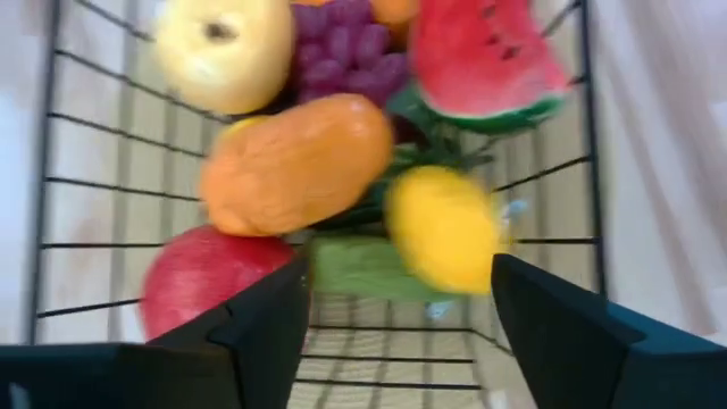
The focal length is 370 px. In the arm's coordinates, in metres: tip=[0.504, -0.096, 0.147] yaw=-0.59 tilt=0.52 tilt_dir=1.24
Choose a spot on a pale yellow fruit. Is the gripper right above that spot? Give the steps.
Pale yellow fruit: at (222, 51)
Where the gripper would land: (411, 269)
Gap right in the image ≈ -0.088 m
Gap up in the image ≈ 0.105 m
Image right, in the arm's axes = (cos(yaw), sin(yaw)) = (cos(-0.59), sin(-0.59)) = (0.831, -0.556)
Image up, in the arm's axes = (-sin(yaw), cos(yaw)) = (0.556, 0.831)
Move = gap right × image right + gap up × image up = -0.088 × (0.831, -0.556) + 0.105 × (0.556, 0.831) = (-0.015, 0.136) m
New position = tip + move = (0.504, -0.096) + (-0.015, 0.136) = (0.489, 0.040) m
Length of the move = √((-0.015)² + 0.136²) = 0.137 m
Lined up (within 0.02 m)? 0.137 ≥ 0.02, so no
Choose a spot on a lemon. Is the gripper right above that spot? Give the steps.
Lemon: at (443, 227)
Where the gripper would land: (411, 269)
Gap right in the image ≈ 0.015 m
Gap up in the image ≈ 0.019 m
Image right, in the arm's axes = (cos(yaw), sin(yaw)) = (cos(-0.59), sin(-0.59)) = (0.831, -0.556)
Image up, in the arm's axes = (-sin(yaw), cos(yaw)) = (0.556, 0.831)
Move = gap right × image right + gap up × image up = 0.015 × (0.831, -0.556) + 0.019 × (0.556, 0.831) = (0.023, 0.007) m
New position = tip + move = (0.504, -0.096) + (0.023, 0.007) = (0.527, -0.089) m
Length of the move = √(0.023² + 0.007²) = 0.024 m
Lined up (within 0.02 m)? 0.024 ≥ 0.02, so no
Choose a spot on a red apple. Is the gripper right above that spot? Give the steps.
Red apple: at (211, 283)
Where the gripper would land: (411, 269)
Gap right in the image ≈ -0.090 m
Gap up in the image ≈ -0.006 m
Image right, in the arm's axes = (cos(yaw), sin(yaw)) = (cos(-0.59), sin(-0.59)) = (0.831, -0.556)
Image up, in the arm's axes = (-sin(yaw), cos(yaw)) = (0.556, 0.831)
Move = gap right × image right + gap up × image up = -0.090 × (0.831, -0.556) + (-0.006) × (0.556, 0.831) = (-0.078, 0.045) m
New position = tip + move = (0.504, -0.096) + (-0.078, 0.045) = (0.426, -0.051) m
Length of the move = √((-0.078)² + 0.045²) = 0.090 m
Lined up (within 0.02 m)? 0.090 ≥ 0.02, so no
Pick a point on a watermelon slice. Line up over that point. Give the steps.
Watermelon slice: at (483, 57)
Where the gripper would land: (411, 269)
Gap right in the image ≈ 0.034 m
Gap up in the image ≈ 0.090 m
Image right, in the arm's axes = (cos(yaw), sin(yaw)) = (cos(-0.59), sin(-0.59)) = (0.831, -0.556)
Image up, in the arm's axes = (-sin(yaw), cos(yaw)) = (0.556, 0.831)
Move = gap right × image right + gap up × image up = 0.034 × (0.831, -0.556) + 0.090 × (0.556, 0.831) = (0.078, 0.056) m
New position = tip + move = (0.504, -0.096) + (0.078, 0.056) = (0.582, -0.040) m
Length of the move = √(0.078² + 0.056²) = 0.096 m
Lined up before moving (within 0.02 m)? 0.096 ≥ 0.02, so no
